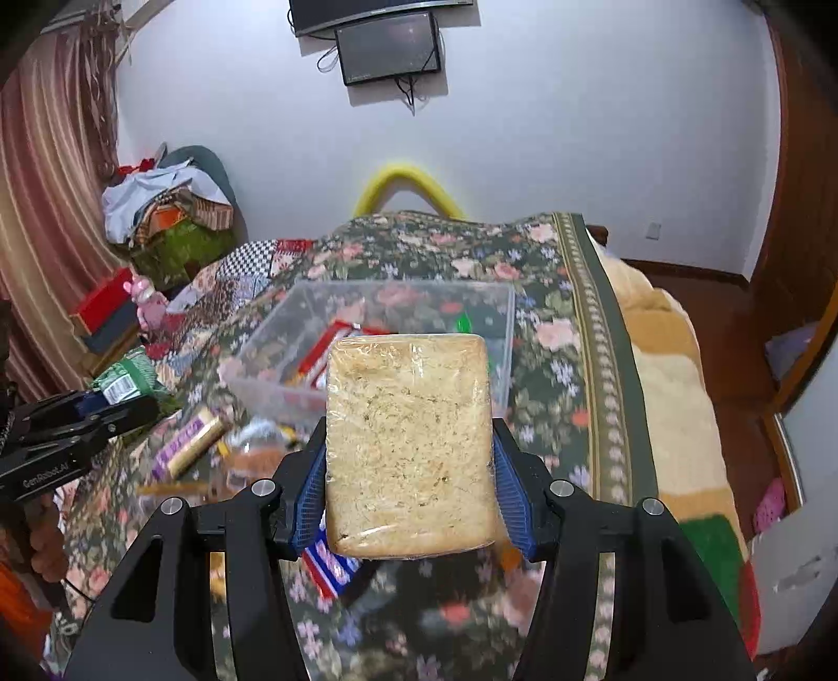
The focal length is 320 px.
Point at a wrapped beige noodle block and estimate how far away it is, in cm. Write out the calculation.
Location: (409, 446)
Endpoints: (325, 453), (492, 437)
Apparent span = sqrt((492 - 325)^2 + (453 - 437)^2) = 168 px
Actual span: about 5.3 cm
Depth = focal length * actual span / apparent span = 320 * 5.3 / 168 = 10.1 cm
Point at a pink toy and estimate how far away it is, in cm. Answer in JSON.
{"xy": [147, 309], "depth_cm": 79.4}
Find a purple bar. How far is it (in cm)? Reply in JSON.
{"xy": [191, 443], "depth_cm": 29.0}
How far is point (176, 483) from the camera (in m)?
0.266
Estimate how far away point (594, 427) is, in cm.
24.2
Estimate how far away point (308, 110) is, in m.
1.106
